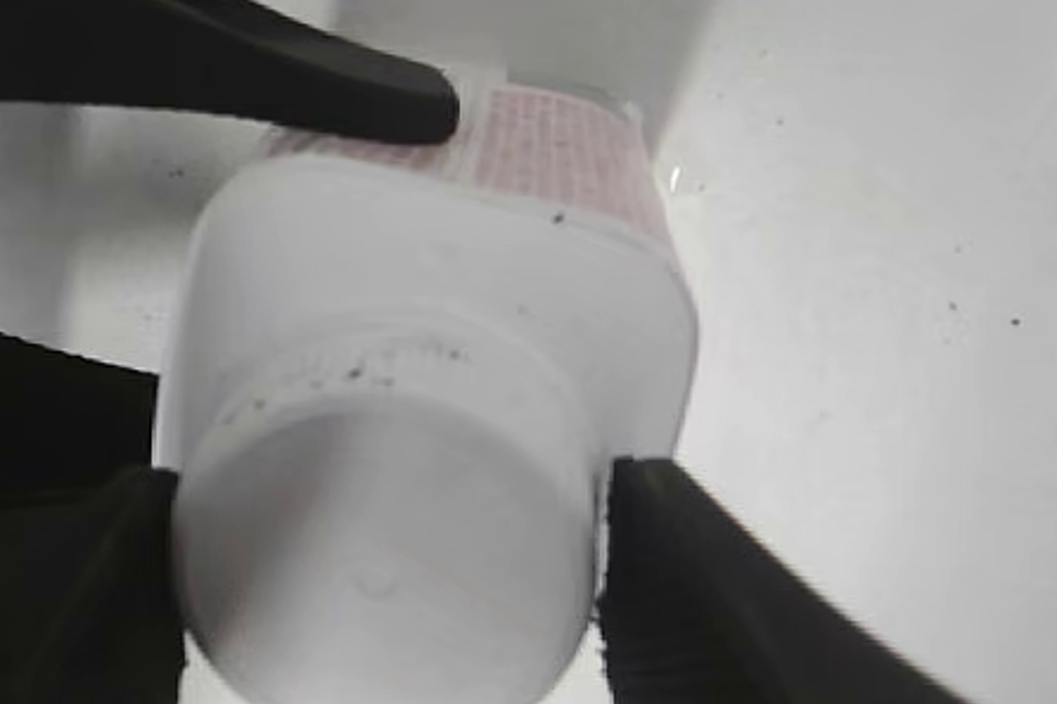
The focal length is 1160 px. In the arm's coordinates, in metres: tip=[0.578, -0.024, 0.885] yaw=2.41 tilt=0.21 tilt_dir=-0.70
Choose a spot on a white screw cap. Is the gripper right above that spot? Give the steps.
White screw cap: pixel (385, 574)
Where the gripper would land: (397, 549)
Gap right in the picture ≈ 0.003 m
Gap up in the picture ≈ 0.009 m (measured in the arm's xy plane; from this camera angle, the point appears below the landing spot)
Picture right, in the arm's axes = (cos(yaw), sin(yaw)) = (cos(2.41), sin(2.41)) = (-0.744, 0.668)
Picture up, in the arm's axes = (-sin(yaw), cos(yaw)) = (-0.668, -0.744)
Move = gap right · picture right + gap up · picture up = 0.003 · (-0.744, 0.668) + 0.009 · (-0.668, -0.744) = (-0.008, -0.005) m
New position = tip + move = (0.578, -0.024) + (-0.008, -0.005) = (0.570, -0.029) m
Distance to move = √((-0.008)² + (-0.005)²) = 0.009 m
Lined up (within 0.02 m)? 0.009 < 0.02, so yes
